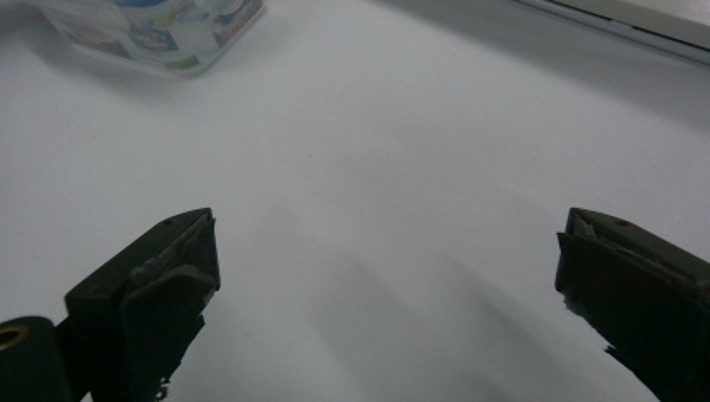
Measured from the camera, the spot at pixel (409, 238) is 138mm away.
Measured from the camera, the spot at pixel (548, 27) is 195mm away.
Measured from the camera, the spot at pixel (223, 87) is 194mm away.
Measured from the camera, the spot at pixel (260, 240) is 143mm away.
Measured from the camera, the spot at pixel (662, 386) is 66mm away.
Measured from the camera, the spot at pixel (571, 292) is 85mm away.
